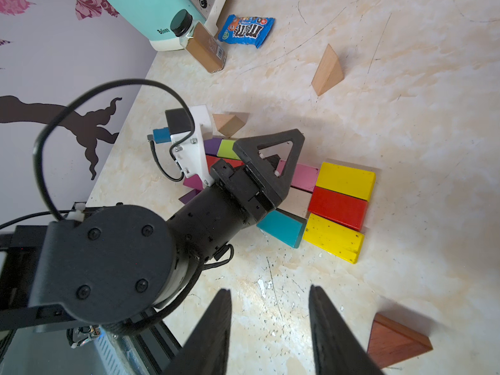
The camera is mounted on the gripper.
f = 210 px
The lateral move that lines the hand up with the brown triangle at (396,341) is 11 cm to the right.
The fingertips would come level with the brown triangle at (396,341) after a forward move of 4 cm.
The end-effector-frame vertical offset from the gripper line to the brown triangle at (396,341) comes out to 10 cm down.
